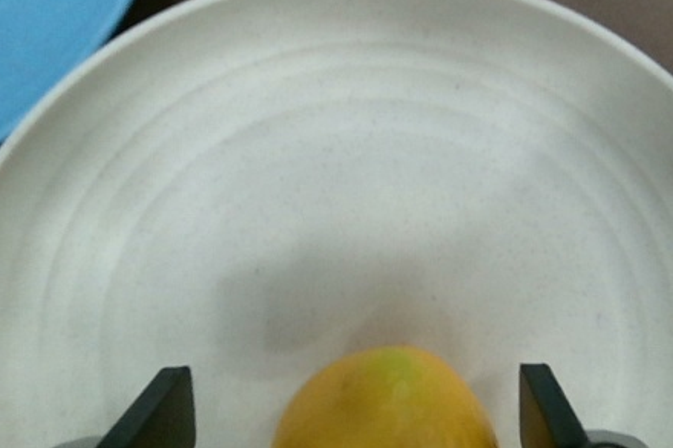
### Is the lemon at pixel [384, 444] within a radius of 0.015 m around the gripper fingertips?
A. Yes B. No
B

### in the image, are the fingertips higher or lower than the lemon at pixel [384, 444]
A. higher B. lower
A

